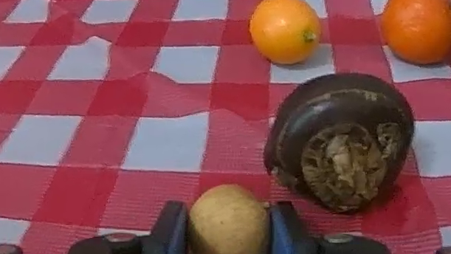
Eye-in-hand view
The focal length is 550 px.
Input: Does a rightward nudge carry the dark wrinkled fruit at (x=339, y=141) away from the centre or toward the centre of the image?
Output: Away from the centre
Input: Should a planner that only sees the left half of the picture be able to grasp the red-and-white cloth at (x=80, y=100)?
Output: Yes
